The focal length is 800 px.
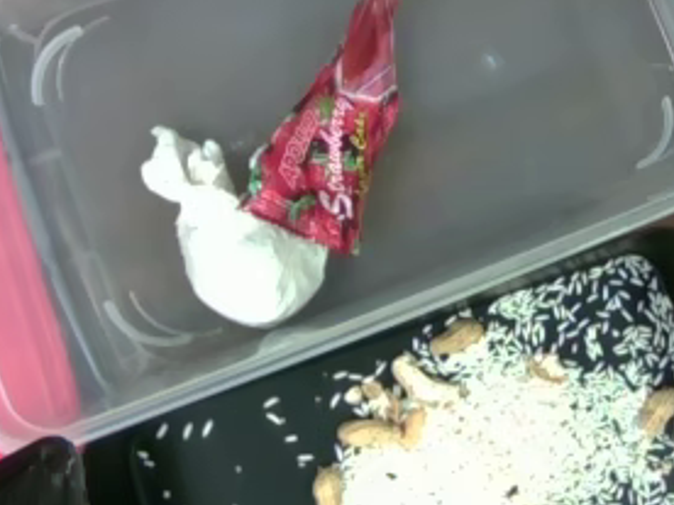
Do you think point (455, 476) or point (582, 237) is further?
point (455, 476)

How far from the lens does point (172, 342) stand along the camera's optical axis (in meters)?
0.349

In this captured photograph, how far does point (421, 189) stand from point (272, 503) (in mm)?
146

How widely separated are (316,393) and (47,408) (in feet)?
0.360

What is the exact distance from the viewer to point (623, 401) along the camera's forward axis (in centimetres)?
34.6

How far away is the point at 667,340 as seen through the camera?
34.8 cm

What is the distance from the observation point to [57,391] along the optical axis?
1.102 ft

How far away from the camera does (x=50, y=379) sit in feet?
1.082

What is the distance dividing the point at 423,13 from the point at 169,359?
0.188m

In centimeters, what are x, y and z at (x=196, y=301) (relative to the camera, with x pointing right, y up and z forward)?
(-5.7, -2.0, 35.1)

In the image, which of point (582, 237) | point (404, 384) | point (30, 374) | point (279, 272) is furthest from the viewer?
point (404, 384)

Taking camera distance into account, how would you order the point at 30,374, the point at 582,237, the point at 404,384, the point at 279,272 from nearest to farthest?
1. the point at 582,237
2. the point at 30,374
3. the point at 279,272
4. the point at 404,384

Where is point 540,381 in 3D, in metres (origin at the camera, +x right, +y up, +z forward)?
(0.090, -0.057, 0.347)

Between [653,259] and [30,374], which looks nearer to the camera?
[30,374]

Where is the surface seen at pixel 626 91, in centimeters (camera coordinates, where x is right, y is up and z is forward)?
(13.6, 7.5, 35.4)

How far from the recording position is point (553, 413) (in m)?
0.346

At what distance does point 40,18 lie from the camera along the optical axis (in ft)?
1.176

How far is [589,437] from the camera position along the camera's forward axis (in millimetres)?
345

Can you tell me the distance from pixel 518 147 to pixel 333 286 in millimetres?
104

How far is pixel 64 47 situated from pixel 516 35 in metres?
0.200

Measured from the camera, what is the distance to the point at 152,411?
0.252 meters

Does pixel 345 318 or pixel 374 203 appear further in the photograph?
pixel 374 203

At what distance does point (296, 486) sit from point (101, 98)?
0.185 meters
